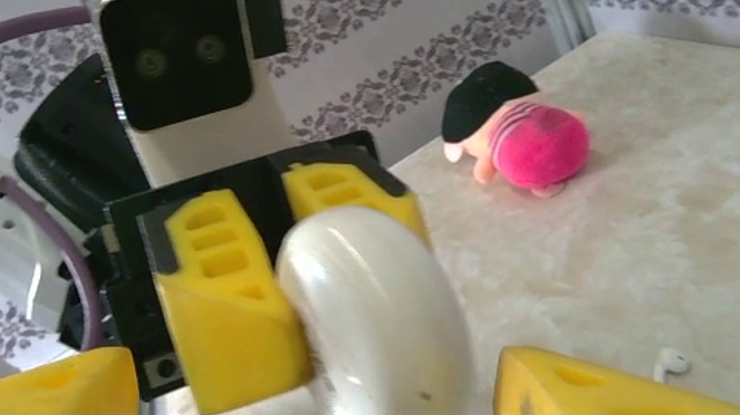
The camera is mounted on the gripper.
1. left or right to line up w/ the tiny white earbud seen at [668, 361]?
right
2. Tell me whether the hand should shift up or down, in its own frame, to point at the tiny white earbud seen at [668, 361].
down
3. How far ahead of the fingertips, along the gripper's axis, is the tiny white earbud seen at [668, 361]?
21.2 centimetres
